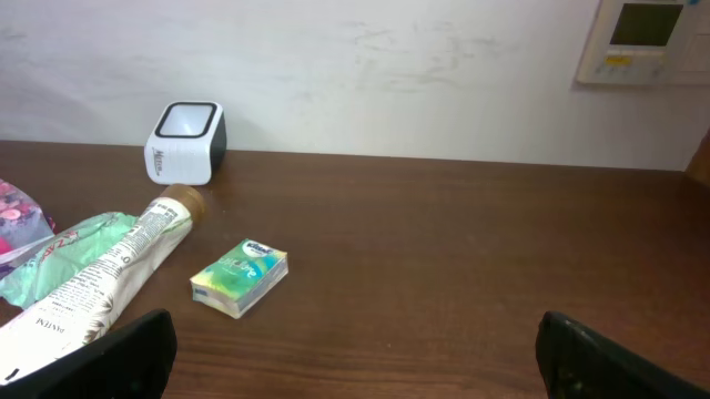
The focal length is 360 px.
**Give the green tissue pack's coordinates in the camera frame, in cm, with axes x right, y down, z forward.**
-9.7, 6.9, 31.3

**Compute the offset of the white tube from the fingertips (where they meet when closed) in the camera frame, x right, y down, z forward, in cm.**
-20.7, 5.3, 17.0

